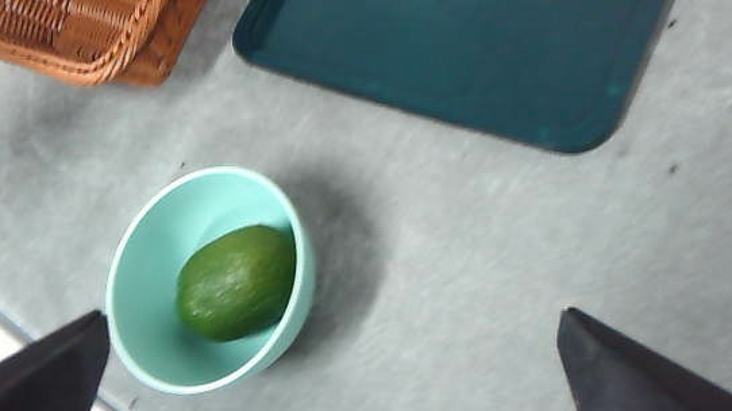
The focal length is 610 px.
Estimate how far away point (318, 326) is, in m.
0.344
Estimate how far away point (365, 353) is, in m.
0.327
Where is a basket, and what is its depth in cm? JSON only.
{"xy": [95, 22], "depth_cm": 50.8}
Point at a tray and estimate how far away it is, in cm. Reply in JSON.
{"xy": [472, 2], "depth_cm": 37.8}
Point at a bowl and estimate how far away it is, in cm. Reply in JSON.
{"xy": [154, 292], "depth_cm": 35.4}
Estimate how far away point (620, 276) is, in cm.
29.1
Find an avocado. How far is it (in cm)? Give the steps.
Position in the image: (238, 283)
Edges: (228, 233), (247, 336)
Span in pixels = sqrt((247 - 228)^2 + (336 - 233)^2) = 105 px
True span: about 5.7 cm
Distance = focal length * true span / span in pixels = 610 * 5.7 / 105 = 33.1 cm
